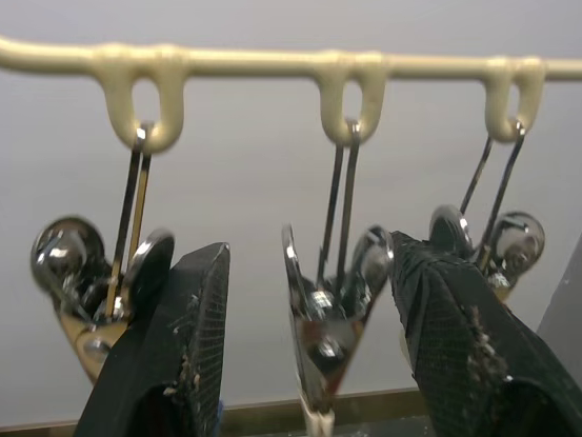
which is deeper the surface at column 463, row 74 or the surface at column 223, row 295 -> surface at column 463, row 74
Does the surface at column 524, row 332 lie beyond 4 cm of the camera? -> yep
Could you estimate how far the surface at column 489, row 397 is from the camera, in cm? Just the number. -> 6.2
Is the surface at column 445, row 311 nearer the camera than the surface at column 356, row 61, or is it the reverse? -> surface at column 445, row 311
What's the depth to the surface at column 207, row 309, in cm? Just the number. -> 7.4
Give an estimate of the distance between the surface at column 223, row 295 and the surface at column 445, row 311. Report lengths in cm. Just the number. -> 4.4
